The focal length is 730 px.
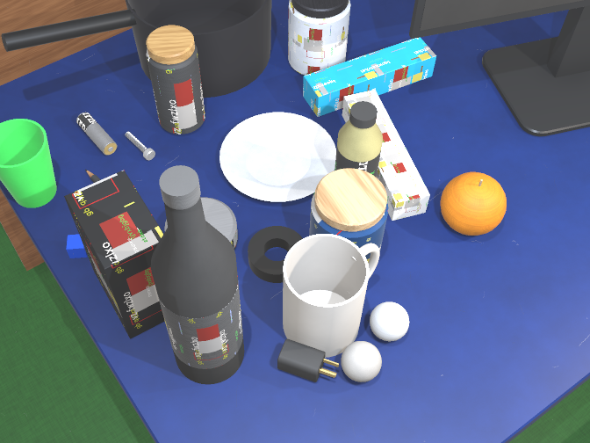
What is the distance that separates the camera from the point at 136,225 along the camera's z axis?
715mm

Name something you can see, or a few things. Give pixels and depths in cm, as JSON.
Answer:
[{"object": "box", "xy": [120, 248], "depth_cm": 69.9}, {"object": "plug", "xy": [304, 360], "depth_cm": 76.5}, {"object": "jar", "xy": [176, 79], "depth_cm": 89.5}]

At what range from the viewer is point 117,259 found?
2.268 feet

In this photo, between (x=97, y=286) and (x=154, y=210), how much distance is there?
124 mm

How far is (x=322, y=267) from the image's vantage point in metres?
0.803

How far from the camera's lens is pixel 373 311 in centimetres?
79.7

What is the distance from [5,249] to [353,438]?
1.169 m

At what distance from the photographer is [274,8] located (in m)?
1.137

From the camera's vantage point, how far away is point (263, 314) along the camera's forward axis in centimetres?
82.8

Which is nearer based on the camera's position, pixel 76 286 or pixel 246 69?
pixel 76 286

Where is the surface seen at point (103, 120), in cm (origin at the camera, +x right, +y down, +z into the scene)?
(-26.3, -13.8, 99.5)

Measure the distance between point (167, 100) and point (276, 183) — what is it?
17.4 centimetres

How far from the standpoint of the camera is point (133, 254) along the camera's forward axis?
69.5 cm

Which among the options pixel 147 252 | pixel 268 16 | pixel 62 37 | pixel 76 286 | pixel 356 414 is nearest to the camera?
pixel 147 252

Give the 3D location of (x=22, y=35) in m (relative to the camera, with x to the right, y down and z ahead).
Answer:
(-0.334, -0.228, 0.885)

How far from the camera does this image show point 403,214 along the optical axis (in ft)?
2.953

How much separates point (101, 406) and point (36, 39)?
2.659ft

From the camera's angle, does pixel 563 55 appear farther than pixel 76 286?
Yes
